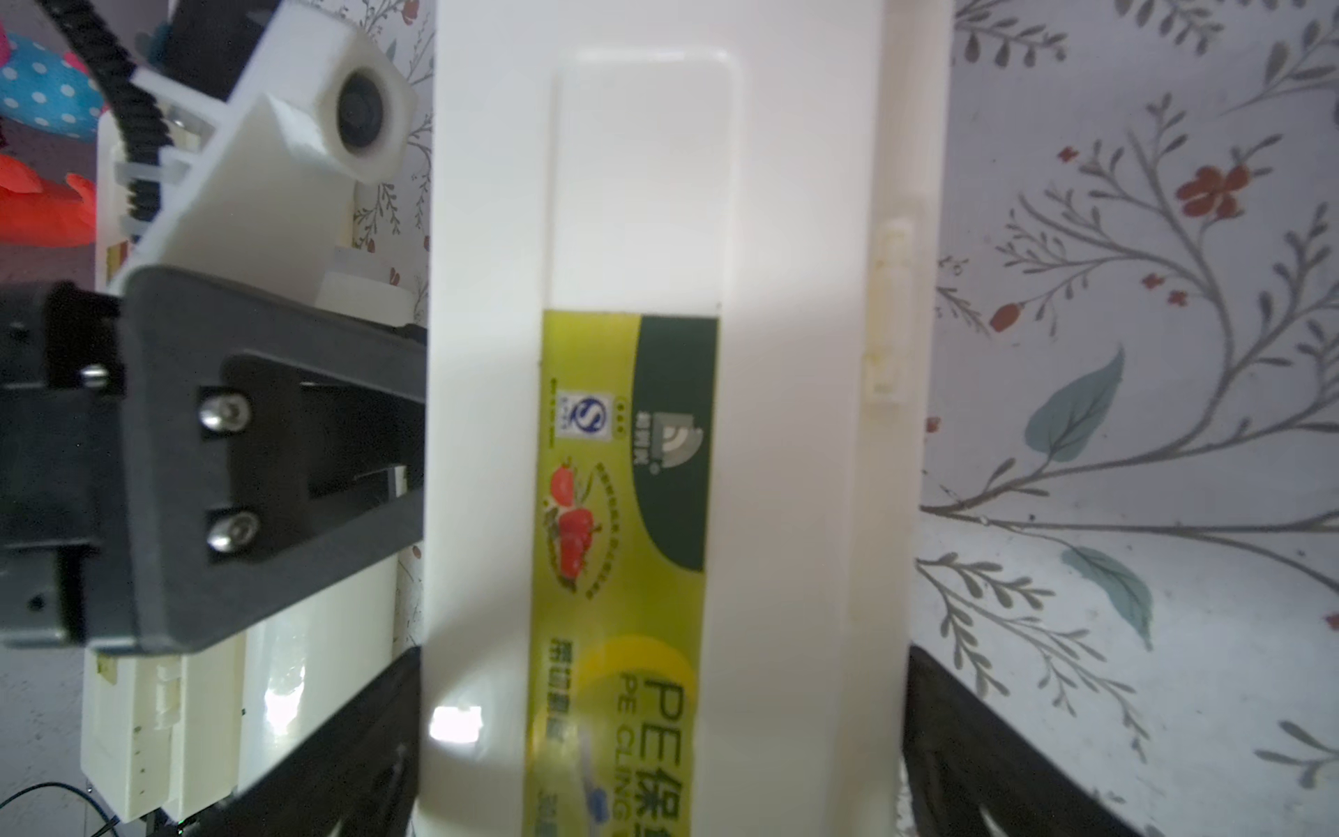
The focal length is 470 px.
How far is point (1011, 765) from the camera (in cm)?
6.6
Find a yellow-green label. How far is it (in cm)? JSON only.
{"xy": [630, 370], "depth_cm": 8.1}
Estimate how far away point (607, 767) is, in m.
0.090
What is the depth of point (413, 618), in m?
0.267
